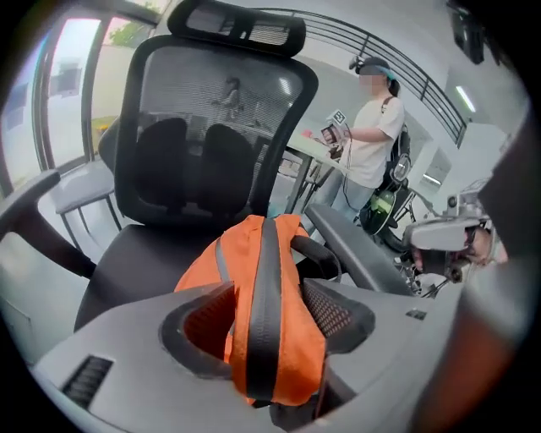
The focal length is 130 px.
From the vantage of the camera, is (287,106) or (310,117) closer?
(287,106)

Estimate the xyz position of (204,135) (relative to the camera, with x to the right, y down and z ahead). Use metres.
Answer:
(-0.155, -0.189, 0.251)

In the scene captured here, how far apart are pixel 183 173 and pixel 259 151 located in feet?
0.643

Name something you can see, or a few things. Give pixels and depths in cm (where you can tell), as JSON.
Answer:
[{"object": "chair", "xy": [211, 127], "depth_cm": 24.9}, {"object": "dark zip", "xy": [265, 313]}]

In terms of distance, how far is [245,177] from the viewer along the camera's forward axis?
0.320 meters

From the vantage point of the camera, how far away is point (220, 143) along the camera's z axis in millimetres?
270

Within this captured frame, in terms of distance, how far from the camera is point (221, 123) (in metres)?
0.252

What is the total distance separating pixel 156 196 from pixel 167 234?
118mm

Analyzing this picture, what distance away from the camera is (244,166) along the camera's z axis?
12.15 inches

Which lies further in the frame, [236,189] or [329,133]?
[329,133]

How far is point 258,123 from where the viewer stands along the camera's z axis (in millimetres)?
277

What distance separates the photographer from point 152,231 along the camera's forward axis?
301mm

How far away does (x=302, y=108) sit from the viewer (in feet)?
0.930

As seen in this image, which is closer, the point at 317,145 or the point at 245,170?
the point at 245,170

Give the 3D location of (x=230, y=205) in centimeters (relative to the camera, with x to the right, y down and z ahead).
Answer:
(-11.3, -2.8, 34.3)

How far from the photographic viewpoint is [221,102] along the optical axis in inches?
9.11

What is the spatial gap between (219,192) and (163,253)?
0.723 feet

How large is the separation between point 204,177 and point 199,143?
0.083 metres
